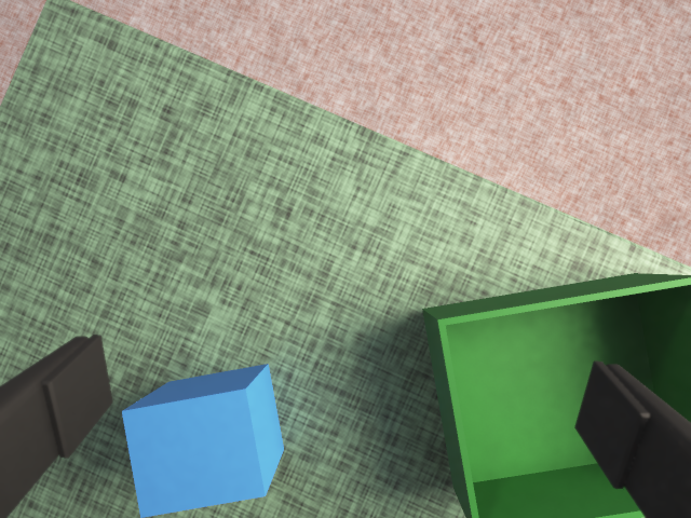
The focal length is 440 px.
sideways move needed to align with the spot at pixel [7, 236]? 17.4 cm left
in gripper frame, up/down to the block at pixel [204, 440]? 7.1 cm down
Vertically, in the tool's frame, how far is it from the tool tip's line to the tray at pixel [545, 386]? 7.4 cm down
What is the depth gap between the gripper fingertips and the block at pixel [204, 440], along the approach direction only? 5.8 cm
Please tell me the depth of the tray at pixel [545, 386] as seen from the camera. 20.9 cm
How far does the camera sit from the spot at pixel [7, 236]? 22.1 cm
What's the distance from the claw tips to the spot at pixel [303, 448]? 14.2 cm
